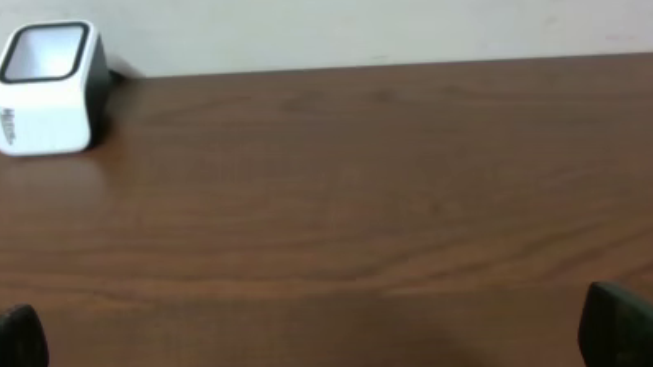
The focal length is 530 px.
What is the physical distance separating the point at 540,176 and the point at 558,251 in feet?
0.29

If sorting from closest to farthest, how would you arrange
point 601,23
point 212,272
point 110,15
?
point 212,272 → point 110,15 → point 601,23

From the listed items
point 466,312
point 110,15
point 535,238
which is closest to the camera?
point 466,312

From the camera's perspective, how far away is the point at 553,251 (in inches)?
13.94

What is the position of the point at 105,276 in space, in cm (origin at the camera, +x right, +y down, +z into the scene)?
(-14.2, 6.0, 33.9)

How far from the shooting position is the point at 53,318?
312mm

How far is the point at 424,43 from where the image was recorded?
59.3 centimetres

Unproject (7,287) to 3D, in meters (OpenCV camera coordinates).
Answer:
(-0.204, 0.067, 0.333)

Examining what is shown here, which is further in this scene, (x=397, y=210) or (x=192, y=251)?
(x=397, y=210)

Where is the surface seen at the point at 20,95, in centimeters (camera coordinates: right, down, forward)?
(-25.7, -7.3, 42.8)

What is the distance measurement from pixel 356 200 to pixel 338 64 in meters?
0.25

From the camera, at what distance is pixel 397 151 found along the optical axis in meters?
0.46

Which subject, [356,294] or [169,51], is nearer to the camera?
[356,294]

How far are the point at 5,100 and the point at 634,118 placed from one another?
1.817ft

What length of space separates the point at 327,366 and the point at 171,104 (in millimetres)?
350

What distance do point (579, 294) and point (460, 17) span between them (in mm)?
355

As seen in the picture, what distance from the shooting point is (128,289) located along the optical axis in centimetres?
33.0

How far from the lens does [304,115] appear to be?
0.51m

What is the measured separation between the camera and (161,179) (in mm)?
428

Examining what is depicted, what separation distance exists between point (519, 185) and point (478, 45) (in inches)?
9.61

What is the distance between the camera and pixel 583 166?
434 millimetres

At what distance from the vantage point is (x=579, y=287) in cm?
32.9

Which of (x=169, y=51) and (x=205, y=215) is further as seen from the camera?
(x=169, y=51)
